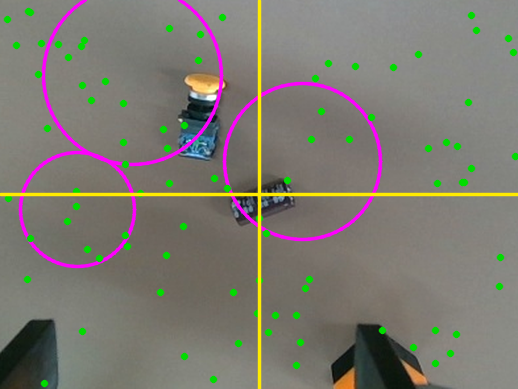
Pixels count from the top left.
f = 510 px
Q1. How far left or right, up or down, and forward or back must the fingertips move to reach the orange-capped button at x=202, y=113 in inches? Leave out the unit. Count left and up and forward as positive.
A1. [1.1, 2.2, 13.3]

